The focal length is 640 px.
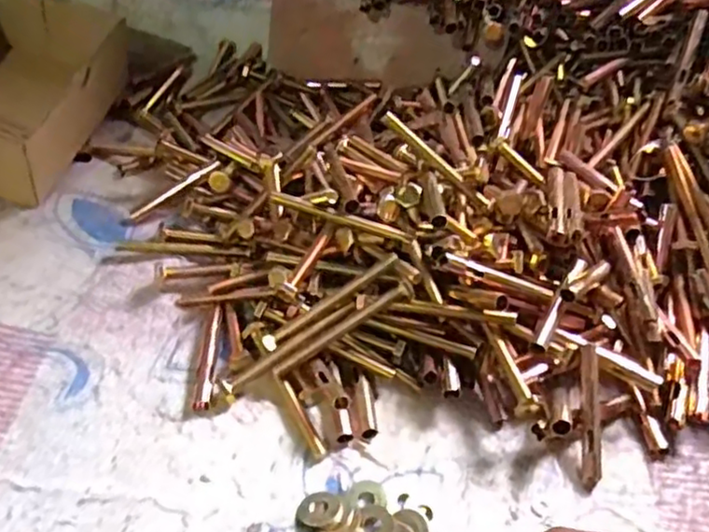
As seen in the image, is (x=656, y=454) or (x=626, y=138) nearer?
(x=656, y=454)

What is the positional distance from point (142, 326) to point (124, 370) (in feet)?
0.12

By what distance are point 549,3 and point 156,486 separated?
1.680 feet

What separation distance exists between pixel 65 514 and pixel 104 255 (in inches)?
8.08

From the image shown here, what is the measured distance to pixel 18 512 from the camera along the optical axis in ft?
1.15

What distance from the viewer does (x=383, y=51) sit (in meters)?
0.64

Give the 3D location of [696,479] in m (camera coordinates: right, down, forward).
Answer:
(0.217, 0.135, 0.407)

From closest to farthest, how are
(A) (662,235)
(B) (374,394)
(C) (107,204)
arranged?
1. (B) (374,394)
2. (A) (662,235)
3. (C) (107,204)

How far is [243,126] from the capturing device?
604mm

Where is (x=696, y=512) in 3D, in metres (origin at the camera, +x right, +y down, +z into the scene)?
(0.207, 0.150, 0.390)

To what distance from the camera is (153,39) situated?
2.307 feet

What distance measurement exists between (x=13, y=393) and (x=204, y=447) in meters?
0.13

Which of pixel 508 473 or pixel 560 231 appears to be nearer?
pixel 508 473

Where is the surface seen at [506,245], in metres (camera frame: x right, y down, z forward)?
(0.109, -0.014, 0.464)

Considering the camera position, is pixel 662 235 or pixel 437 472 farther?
pixel 662 235

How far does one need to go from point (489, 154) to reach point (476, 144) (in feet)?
0.05

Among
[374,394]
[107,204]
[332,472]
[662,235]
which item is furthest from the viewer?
[107,204]

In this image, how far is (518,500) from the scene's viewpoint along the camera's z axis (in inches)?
15.28

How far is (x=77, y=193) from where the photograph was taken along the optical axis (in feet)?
1.76

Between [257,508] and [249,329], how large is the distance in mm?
121

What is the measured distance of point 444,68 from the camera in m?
0.65

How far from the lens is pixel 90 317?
452 mm

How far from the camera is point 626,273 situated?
1.487ft
